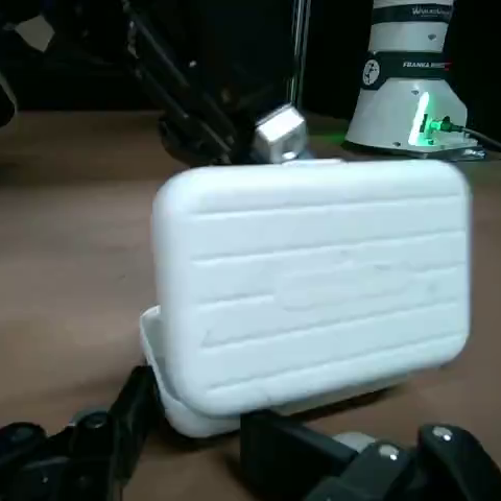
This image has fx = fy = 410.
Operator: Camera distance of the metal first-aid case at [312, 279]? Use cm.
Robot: Approximately 11.6 cm.
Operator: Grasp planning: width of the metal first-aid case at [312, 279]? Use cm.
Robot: 7.0 cm or so.
